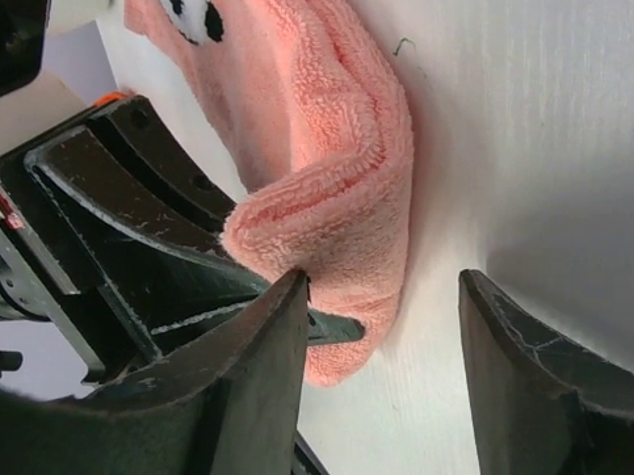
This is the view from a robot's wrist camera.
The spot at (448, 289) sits seven inches from the camera.
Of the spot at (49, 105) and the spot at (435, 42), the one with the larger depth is the spot at (49, 105).
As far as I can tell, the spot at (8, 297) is nine inches from the camera.
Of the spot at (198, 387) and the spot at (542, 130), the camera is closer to the spot at (198, 387).
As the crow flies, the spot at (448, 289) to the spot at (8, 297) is seven inches.
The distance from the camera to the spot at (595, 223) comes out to four inches.
